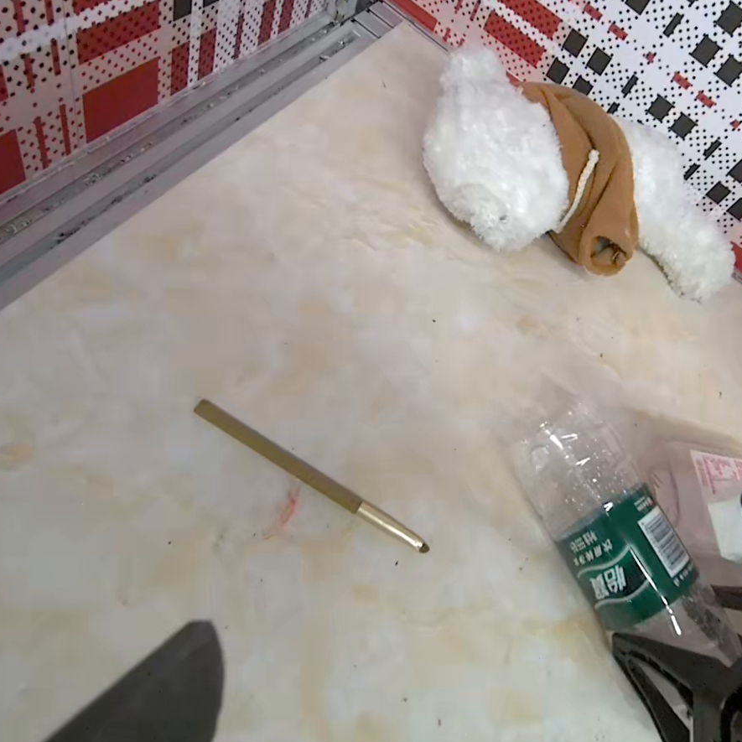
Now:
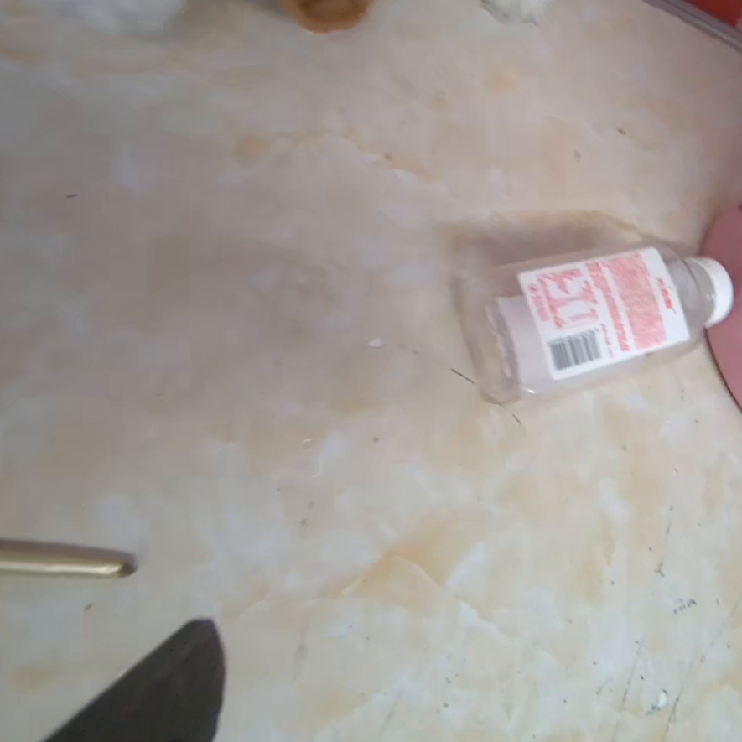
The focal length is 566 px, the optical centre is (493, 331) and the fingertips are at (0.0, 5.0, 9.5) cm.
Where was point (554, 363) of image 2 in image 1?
[710, 517]
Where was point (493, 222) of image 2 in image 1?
[660, 418]
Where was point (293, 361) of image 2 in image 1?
[532, 458]
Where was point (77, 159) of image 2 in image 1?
[440, 302]
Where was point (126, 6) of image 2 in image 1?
[511, 235]
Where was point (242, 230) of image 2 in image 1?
[515, 370]
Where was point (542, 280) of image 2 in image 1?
[705, 459]
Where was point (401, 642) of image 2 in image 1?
[569, 690]
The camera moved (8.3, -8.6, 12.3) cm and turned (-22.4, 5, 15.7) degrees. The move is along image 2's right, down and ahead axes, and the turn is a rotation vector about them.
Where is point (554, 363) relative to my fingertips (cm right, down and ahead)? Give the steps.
In image 1: (710, 517)
Lens distortion: small, but non-square pixels can throw off triangulation
Estimated depth: about 26.1 cm
Right of the camera = (x - centre x) * depth / focal length = (554 - 493) * 26.1 / 566 = 2.8 cm
Down from the camera = (y - centre y) * depth / focal length = (363 - 331) * 26.1 / 566 = 1.5 cm
From the fingertips = (right, down, depth) - fingertips = (2.8, 1.5, 26.1) - (0.0, 5.0, 9.5) = (2.8, -3.5, 16.6) cm
If I closed now, would that point be between the fingertips? no
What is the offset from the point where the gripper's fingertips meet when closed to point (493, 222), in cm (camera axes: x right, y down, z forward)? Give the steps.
In image 1: (660, 418)
Lens distortion: small
Without the rotation = (660, 418) rotated by (22.4, -5, -15.7) degrees = (599, 154)
Shift in x = 599 - 493 = 106 px
Pixels from centre = 599 - 493 = 106 px
Depth = (focal length * move right - pixels from centre * move ahead) / shift = (566 * 8.3 - 106 * 12.3) / 106 = (4697.8 - 1303.8) / 106 = 3394 / 106 = 32.0 cm
Right of the camera: about 0.0 cm
Down from the camera: about -5.8 cm
From the fingertips = (right, down, depth) - fingertips = (0.0, -5.8, 32.0) - (0.0, 5.0, 9.5) = (0.0, -10.8, 22.5) cm
If I closed now, would that point be between the fingertips? no
